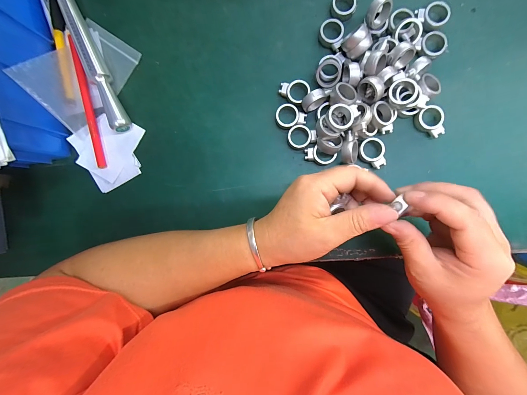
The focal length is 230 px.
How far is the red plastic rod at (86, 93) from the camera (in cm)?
26.5
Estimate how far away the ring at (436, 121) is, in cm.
24.4
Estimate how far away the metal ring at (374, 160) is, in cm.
25.1
